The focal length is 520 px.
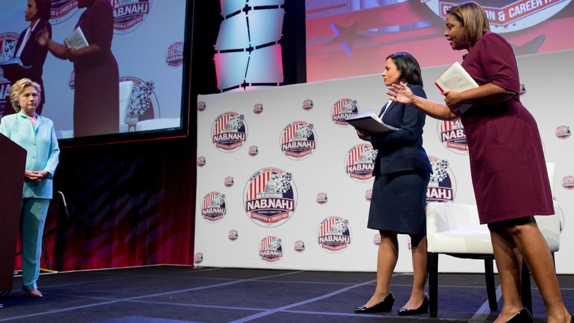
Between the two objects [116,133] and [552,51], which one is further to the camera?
[116,133]

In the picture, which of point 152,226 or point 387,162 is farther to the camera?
point 152,226

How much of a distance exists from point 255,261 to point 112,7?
3408mm

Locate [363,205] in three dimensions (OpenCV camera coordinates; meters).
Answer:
(0.65, 0.38, 4.42)

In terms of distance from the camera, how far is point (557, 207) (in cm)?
229

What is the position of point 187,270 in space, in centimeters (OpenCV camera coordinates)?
(-94, 103, 489)

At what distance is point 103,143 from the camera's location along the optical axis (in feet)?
18.4

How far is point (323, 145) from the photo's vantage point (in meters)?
4.64

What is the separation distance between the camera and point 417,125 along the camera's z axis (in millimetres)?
2467

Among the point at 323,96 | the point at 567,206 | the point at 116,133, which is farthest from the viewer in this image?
the point at 116,133

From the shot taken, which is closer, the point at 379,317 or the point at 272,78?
the point at 379,317

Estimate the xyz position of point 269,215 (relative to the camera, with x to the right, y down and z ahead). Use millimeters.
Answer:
(-161, 495, 4781)

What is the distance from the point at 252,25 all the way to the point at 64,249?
3.42 metres

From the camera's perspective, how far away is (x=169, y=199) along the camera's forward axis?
5734 mm

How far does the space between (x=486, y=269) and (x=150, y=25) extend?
4.51 meters

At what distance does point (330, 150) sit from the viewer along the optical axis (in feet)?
15.1

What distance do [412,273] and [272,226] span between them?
4.34 ft

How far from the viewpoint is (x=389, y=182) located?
8.18ft

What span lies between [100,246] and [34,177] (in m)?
3.09

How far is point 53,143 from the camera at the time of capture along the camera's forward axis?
3.43 metres

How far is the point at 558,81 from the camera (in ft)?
13.0

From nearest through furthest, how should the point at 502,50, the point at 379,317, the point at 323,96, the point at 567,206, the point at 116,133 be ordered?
the point at 502,50
the point at 379,317
the point at 567,206
the point at 323,96
the point at 116,133

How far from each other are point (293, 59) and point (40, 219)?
3079 mm
